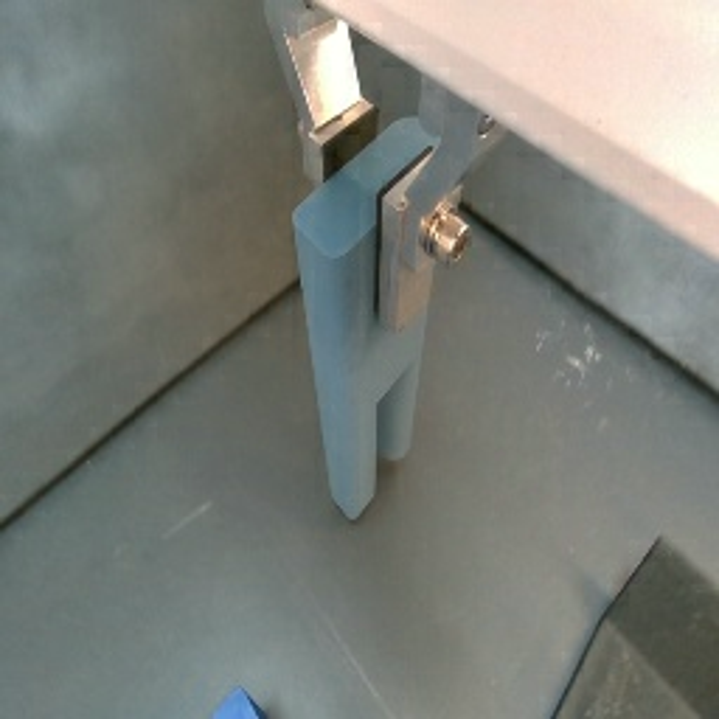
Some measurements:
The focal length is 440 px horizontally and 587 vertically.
- measured depth of the spot at (169, 133) (centimeters): 28.1
- range to the spot at (411, 296) (centimeters): 14.9
- the spot at (158, 29) or the spot at (122, 599) in front: spot at (122, 599)
- the spot at (74, 619) camera depth (centimeters): 22.5
- the spot at (374, 585) depth (from camera) (centimeters): 23.2
